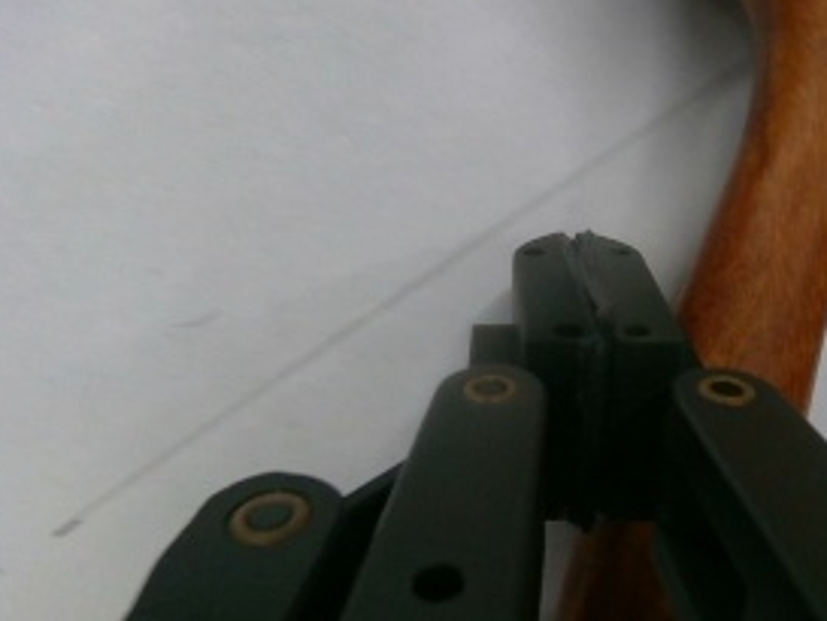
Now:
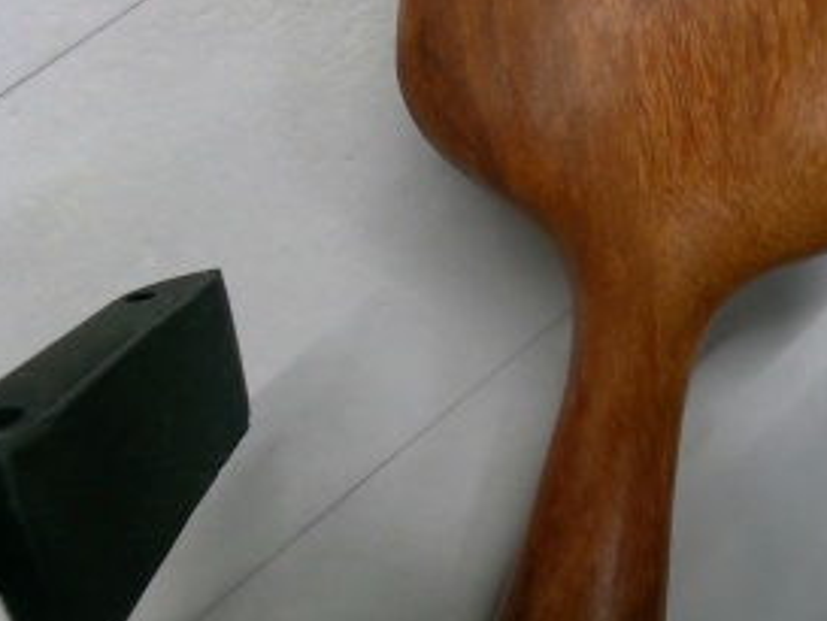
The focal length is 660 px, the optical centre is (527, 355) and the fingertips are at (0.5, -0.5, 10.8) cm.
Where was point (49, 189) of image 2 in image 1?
out of view
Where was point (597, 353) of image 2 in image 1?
[790, 106]
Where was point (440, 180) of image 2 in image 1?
out of view
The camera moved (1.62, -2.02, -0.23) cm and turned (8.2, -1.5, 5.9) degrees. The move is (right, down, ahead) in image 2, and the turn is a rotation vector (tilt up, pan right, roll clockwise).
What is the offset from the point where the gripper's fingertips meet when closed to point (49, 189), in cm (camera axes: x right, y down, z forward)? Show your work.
Match in image 1: out of view, so can't triangulate
Estimated depth ≈ 11.4 cm
Right of the camera = (x − centre x) × depth / focal length = (49 − 527) × 11.4 / 660 = -8.3 cm
Down from the camera = (y − centre y) × depth / focal length = (189 − 355) × 11.4 / 660 = -2.9 cm
From the fingertips = (right, down, depth) − fingertips = (-8.3, -2.9, 11.4) − (0.5, -0.5, 10.8) = (-8.8, -2.4, 0.6) cm
Would the fingertips close on that exact spot? no
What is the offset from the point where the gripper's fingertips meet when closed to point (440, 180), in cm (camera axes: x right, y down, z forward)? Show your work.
Match in image 1: out of view, so can't triangulate
Estimated depth ≈ 11.9 cm
Right of the camera = (x − centre x) × depth / focal length = (440 − 527) × 11.9 / 660 = -1.6 cm
Down from the camera = (y − centre y) × depth / focal length = (180 − 355) × 11.9 / 660 = -3.2 cm
From the fingertips = (right, down, depth) − fingertips = (-1.6, -3.2, 11.9) − (0.5, -0.5, 10.8) = (-2.1, -2.7, 1.1) cm
Would the fingertips close on that exact spot? no
